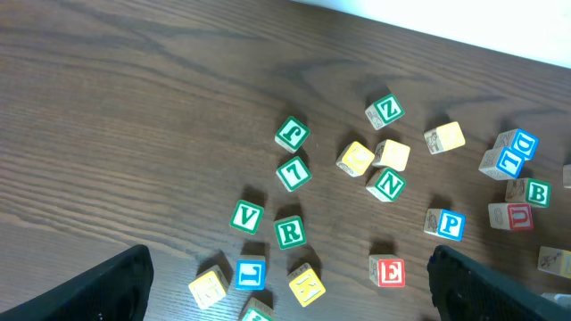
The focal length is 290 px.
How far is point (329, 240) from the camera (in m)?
0.35
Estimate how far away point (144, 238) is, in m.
0.34
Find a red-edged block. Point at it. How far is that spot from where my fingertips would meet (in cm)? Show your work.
Where the fingertips would meet: at (284, 263), depth ≈ 9.5 cm
Red-edged block: at (387, 275), depth ≈ 32.0 cm
Ahead = object depth - fingertip depth = 32.0 - 9.5 = 22.5 cm
Right of the fingertips ≈ 11.2 cm
Down from the fingertips ≈ 9.4 cm
Straight-line distance = √(ahead² + right² + down²) = √(22.5² + 11.2² + 9.4²) = 26.8 cm
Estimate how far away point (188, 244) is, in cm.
33.8
